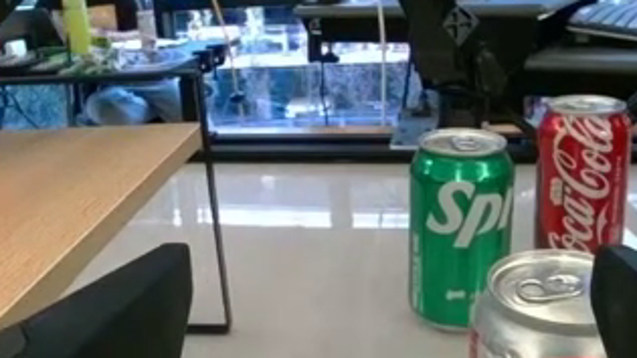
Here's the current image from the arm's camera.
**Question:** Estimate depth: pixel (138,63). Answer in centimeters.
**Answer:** From the lens, pixel (138,63) is about 214 cm away.

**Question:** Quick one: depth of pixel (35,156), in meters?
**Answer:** Measured from the camera, pixel (35,156) is 0.34 m away.

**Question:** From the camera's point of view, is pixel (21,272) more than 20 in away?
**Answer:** No

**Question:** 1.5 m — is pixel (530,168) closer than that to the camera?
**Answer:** Yes

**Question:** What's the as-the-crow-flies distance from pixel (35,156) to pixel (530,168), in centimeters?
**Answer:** The Euclidean distance from pixel (35,156) to pixel (530,168) measures 54 cm.

